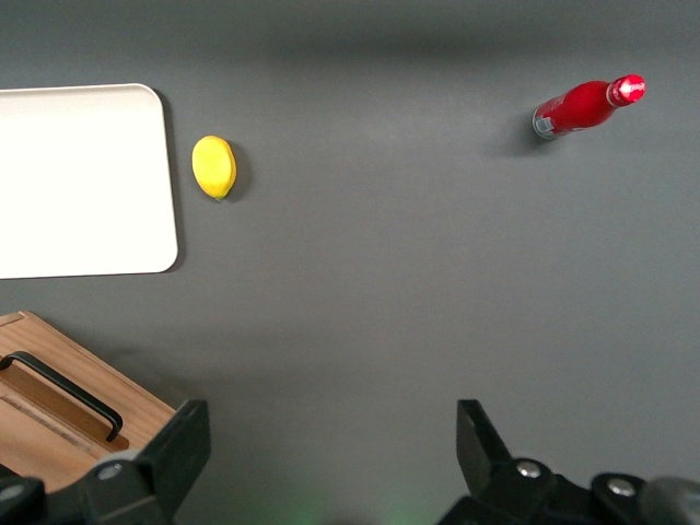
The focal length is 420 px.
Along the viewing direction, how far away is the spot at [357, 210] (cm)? The camera is 62.4 centimetres from the spot at [357, 210].
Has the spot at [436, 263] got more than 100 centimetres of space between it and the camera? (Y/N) N
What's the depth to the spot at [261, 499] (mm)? Looks like 699 millimetres.
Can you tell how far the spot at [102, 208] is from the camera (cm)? Close to 62.0 centimetres.
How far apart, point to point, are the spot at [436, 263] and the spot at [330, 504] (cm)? 44.2 centimetres or so.
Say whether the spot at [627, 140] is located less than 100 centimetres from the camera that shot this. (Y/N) Y
